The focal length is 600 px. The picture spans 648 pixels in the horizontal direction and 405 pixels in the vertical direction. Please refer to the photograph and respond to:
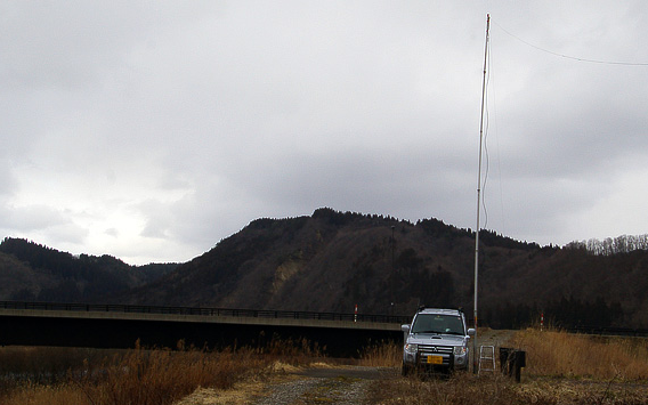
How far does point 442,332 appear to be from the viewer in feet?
58.6

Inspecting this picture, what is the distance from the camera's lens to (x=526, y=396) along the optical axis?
10.3 meters

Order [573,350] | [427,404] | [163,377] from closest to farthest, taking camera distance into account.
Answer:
[427,404] < [163,377] < [573,350]

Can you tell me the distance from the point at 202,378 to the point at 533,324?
30597mm

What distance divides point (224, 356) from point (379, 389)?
538 cm

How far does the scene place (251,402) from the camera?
12.1 metres

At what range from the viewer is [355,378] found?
61.7ft

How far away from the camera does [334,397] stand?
43.5 ft

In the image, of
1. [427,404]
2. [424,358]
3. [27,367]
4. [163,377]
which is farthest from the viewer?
[27,367]

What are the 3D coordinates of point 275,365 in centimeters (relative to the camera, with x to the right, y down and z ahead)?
(-159, 537, 1967)

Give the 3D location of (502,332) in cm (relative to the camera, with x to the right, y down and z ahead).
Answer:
(1197, 873, 4000)

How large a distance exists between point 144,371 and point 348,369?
1454cm

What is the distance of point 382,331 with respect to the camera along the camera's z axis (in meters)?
45.0

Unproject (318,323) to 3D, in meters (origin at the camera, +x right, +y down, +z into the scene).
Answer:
(-0.38, 9.22, 45.53)

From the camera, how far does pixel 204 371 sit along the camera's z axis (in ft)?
44.7

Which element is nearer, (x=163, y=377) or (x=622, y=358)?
(x=163, y=377)

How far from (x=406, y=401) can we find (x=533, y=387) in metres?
3.66

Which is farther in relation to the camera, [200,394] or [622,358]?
[622,358]

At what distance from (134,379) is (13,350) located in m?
49.7

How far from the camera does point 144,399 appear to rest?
10.2 m

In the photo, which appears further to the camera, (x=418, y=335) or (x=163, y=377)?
(x=418, y=335)

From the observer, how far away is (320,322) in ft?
150

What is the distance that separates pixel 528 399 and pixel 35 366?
49.0m
